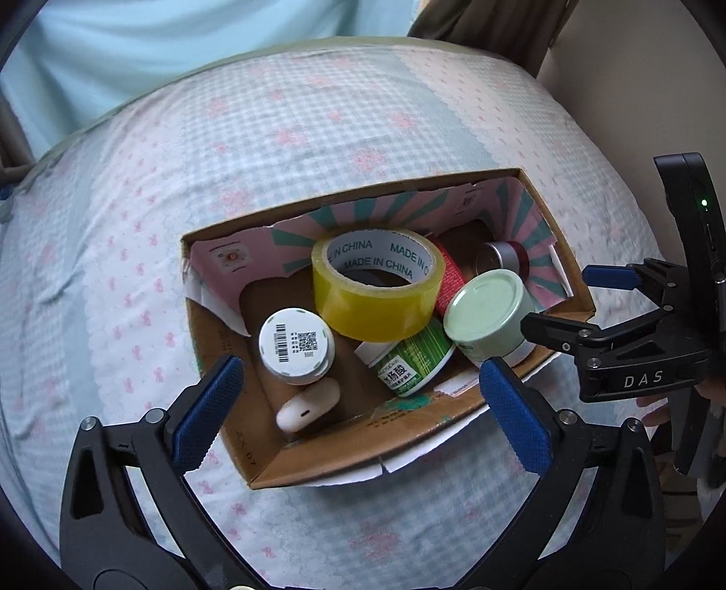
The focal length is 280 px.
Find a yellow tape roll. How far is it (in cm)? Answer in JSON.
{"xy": [364, 312], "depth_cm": 17.3}
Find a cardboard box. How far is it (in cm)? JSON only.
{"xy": [371, 425], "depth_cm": 18.3}
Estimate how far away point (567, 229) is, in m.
0.357
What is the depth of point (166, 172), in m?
0.287
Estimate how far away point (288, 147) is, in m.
0.322
